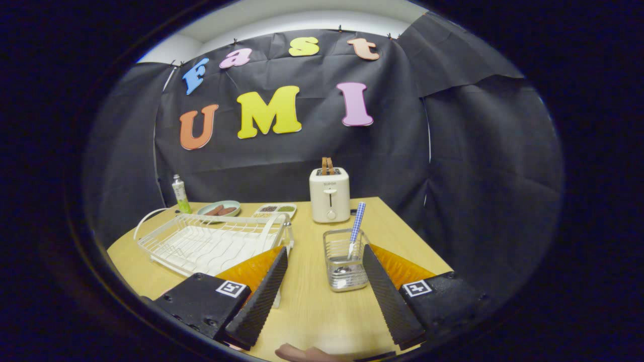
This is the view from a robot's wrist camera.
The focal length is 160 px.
What's the depth of the divided tray @ (276, 208) in this frame in centimeters? Tell me briefly.
That's 65.6 centimeters.
Range to pixel (197, 138) in centimeters? Tell me briefly.
It's about 68.4 centimeters away.
Farther one, the cream toaster @ (329, 195) or the spoon @ (356, 229)? Tell me briefly.
Looks like the cream toaster.
Give me the depth of pixel (246, 286). I need it in centimeters. Tell me briefly.
Looks like 6.6 centimeters.
please estimate depth for pixel (398, 293)
I need it in centimeters. Tell me briefly.
6.4 centimeters, roughly.
